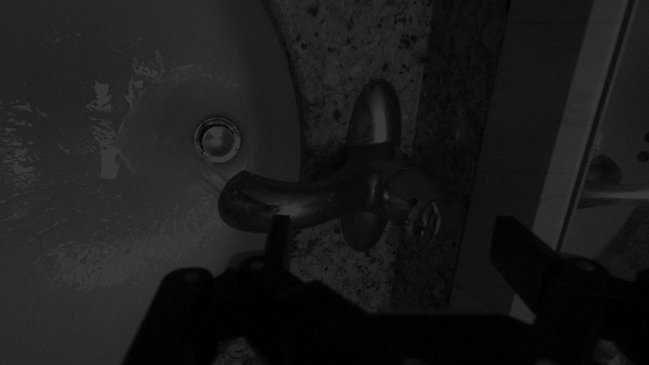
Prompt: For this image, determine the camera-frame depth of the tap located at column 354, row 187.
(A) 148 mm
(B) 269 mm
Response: (B) 269 mm

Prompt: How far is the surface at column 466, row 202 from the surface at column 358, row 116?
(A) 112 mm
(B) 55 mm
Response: (A) 112 mm

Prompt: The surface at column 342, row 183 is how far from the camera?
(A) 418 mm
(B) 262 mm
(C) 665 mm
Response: (B) 262 mm

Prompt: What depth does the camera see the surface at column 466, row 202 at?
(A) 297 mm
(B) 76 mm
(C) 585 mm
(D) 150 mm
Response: (A) 297 mm

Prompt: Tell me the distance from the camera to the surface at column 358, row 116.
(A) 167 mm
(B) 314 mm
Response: (B) 314 mm

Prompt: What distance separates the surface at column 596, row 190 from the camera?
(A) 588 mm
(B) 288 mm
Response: (B) 288 mm

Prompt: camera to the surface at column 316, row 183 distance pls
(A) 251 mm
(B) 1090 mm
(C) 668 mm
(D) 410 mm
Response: (A) 251 mm

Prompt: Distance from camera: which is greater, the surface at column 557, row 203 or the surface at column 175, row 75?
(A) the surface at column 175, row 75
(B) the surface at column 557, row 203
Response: (A) the surface at column 175, row 75

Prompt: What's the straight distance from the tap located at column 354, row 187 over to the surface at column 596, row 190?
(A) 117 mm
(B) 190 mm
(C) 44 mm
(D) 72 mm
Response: (B) 190 mm

